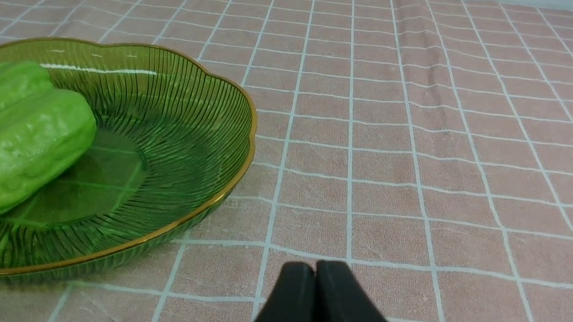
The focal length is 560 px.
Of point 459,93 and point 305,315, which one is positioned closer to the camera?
point 305,315

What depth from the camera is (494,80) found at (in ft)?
1.75

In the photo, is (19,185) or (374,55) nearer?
(19,185)

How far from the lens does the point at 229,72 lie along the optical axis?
0.52 meters

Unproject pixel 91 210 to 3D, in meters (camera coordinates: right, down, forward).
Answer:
(-0.119, 0.031, 0.345)

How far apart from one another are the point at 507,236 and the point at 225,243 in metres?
0.18

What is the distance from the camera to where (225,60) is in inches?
21.02

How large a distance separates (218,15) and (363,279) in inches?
15.99

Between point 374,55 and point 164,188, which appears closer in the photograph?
point 164,188

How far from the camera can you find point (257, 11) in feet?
2.10

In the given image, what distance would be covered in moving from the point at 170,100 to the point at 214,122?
0.163 feet

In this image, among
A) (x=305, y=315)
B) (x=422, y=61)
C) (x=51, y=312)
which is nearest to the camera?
(x=305, y=315)

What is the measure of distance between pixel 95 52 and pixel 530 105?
1.222 feet

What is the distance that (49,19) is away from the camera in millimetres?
583

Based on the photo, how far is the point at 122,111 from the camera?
17.15 inches

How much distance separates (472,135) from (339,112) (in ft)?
0.36

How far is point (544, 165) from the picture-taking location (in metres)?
0.42

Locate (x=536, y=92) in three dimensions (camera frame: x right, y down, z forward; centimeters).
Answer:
(23.2, -6.4, 51.7)

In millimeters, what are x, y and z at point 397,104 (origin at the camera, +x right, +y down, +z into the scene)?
(97, -49, 485)

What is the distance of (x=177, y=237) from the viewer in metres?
0.33

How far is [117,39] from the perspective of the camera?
0.56 metres

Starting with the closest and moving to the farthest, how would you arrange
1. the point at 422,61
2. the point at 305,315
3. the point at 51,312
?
the point at 305,315, the point at 51,312, the point at 422,61

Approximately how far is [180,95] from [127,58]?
2.16 inches
